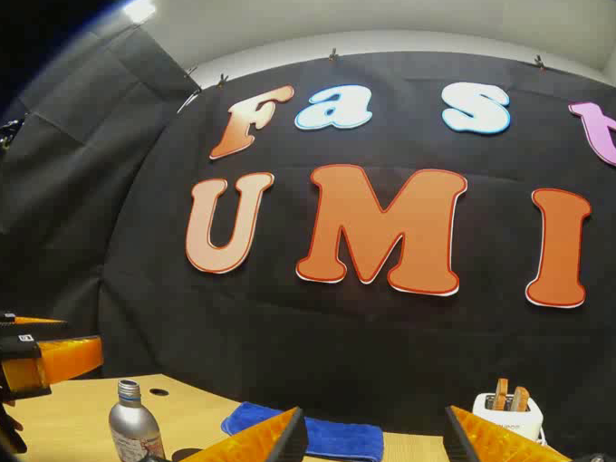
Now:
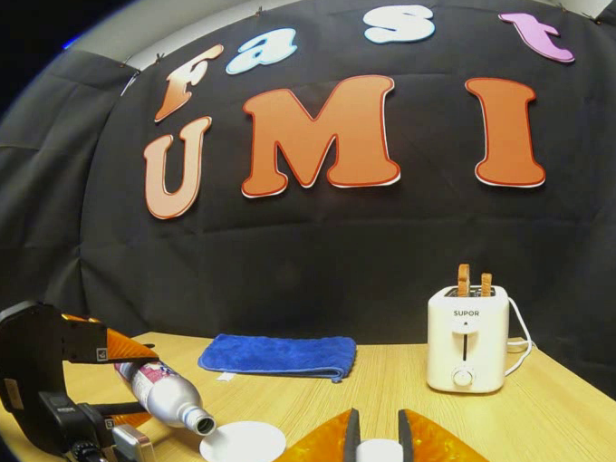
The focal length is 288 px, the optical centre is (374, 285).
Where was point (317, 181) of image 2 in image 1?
[376, 279]
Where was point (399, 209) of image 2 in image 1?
[450, 318]
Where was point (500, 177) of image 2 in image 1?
[546, 297]
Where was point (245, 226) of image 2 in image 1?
[292, 304]
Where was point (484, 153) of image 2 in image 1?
[536, 272]
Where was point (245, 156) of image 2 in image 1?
[305, 231]
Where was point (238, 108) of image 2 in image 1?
[304, 173]
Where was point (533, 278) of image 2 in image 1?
[555, 387]
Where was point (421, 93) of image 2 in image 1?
[489, 197]
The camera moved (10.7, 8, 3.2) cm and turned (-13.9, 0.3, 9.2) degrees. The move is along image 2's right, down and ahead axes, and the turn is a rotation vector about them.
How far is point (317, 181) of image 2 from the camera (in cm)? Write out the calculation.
Match in image 1: (376, 279)
Lens distortion: too large to triangulate
Depth ≈ 57.4 cm
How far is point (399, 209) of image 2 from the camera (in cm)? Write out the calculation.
Match in image 1: (450, 318)
Lens distortion: too large to triangulate
Depth ≈ 56.4 cm
